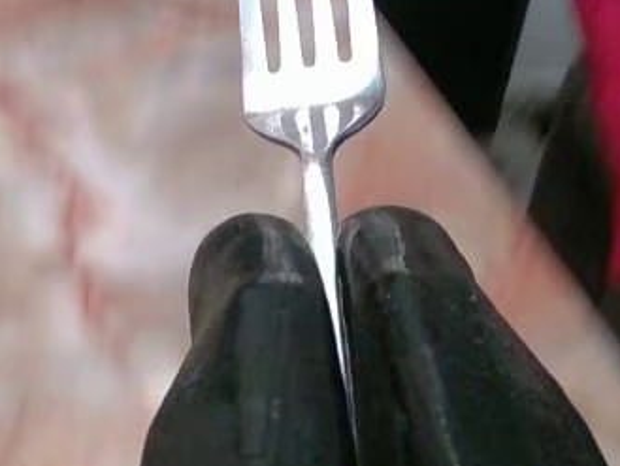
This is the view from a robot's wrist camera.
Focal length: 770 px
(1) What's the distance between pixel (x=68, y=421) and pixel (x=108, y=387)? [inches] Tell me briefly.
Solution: Best guess: 0.7 inches.
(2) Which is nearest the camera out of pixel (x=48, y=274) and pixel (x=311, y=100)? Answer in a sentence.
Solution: Pixel (x=311, y=100) is nearer.
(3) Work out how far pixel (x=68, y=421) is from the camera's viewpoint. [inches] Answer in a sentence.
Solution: I'd say 8.8 inches.
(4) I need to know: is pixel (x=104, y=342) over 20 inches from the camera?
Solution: no
